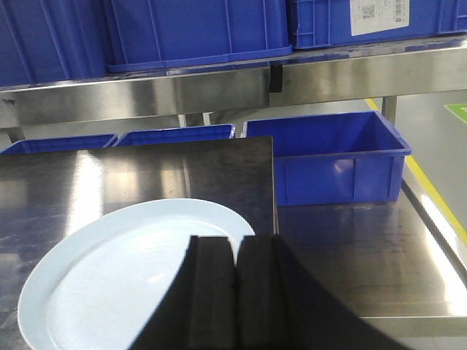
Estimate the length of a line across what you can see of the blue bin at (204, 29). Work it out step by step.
Real size ~ 29.9 cm
Edge pixels: (111, 36), (286, 24)
Size in the image = sqrt((286 - 111)**2 + (36 - 24)**2) = 175 px
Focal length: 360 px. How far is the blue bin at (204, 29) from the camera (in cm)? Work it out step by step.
Distance from the camera = focal length * real size / size in the image = 360 * 29.9 / 175 = 61.5 cm
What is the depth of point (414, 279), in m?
0.803
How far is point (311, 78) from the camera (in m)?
0.513
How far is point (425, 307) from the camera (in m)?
0.726
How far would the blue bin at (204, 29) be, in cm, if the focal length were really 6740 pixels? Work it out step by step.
Distance from the camera = focal length * real size / size in the image = 6740 * 29.9 / 175 = 1151.6 cm
